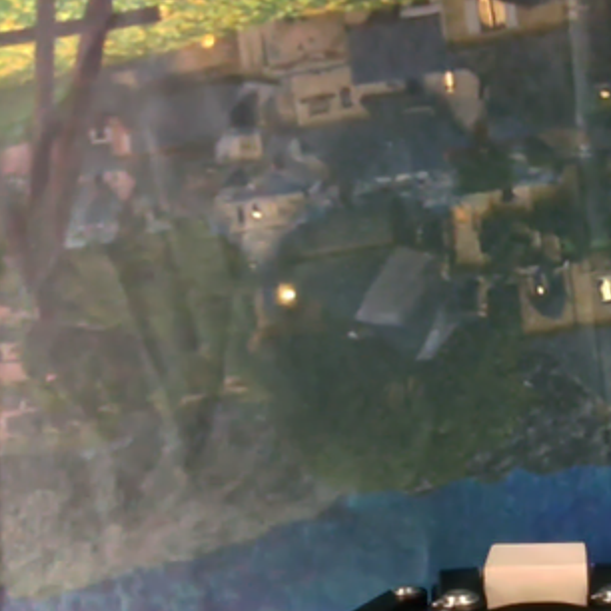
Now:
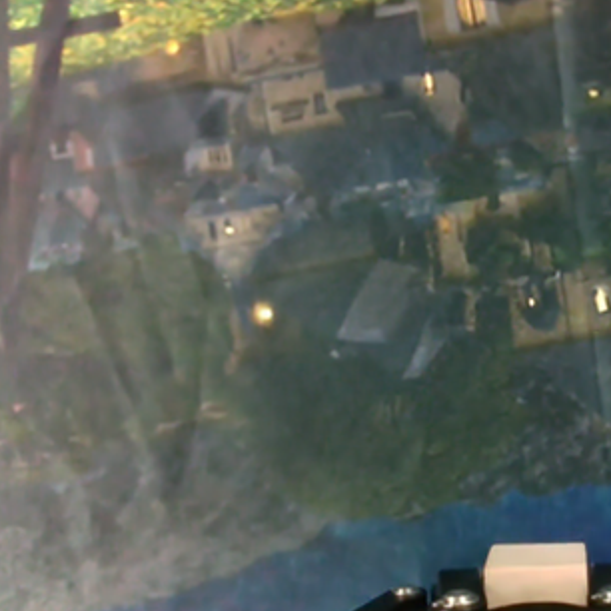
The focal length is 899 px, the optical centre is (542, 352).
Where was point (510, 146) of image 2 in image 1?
[524, 142]
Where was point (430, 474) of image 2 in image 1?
[439, 451]
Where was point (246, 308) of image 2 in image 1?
[270, 289]
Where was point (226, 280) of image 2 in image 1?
[252, 262]
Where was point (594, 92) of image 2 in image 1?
[605, 93]
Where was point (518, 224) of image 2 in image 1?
[529, 216]
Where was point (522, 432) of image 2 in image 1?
[528, 413]
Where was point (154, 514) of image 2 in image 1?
[177, 481]
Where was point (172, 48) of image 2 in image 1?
[208, 42]
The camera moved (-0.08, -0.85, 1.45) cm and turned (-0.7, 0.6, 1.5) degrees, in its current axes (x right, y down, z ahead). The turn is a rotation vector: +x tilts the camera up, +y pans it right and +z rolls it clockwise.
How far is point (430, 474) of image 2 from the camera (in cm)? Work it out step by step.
In image 1: (439, 451)
Lens distortion: small
Without the rotation = (439, 451) rotated by (0.7, -0.6, -1.5) degrees = (432, 443)
Disparity in y = 443 − 474 = -31 px
Pixels from centre = 443 − 352 = 91 px
Depth = (focal length × move down − pixels from centre × move ahead) / disparity = (899 × (-0.85) − 91 × 1.45) / (-31) = (-764.15 − 131.95) / (-31) = -896.1 / (-31) = 28.9 cm
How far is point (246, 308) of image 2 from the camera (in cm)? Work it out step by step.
In image 1: (270, 289)
Lens distortion: small
Without the rotation = (270, 289) rotated by (0.7, -0.6, -1.5) degrees = (258, 285)
Disparity in y = 285 − 308 = -23 px
Pixels from centre = 285 − 352 = -67 px
Depth = (focal length × move down − pixels from centre × move ahead) / disparity = (899 × (-0.85) − (-67) × 1.45) / (-23) = (-764.15 − (-97.15)) / (-23) = -667 / (-23) = 29.0 cm
